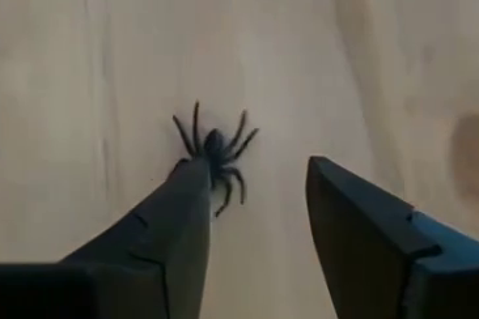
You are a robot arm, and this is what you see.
> Straight-line distance, gripper fingertips to the black spider? Report lengths in centimetres.
3.2 cm
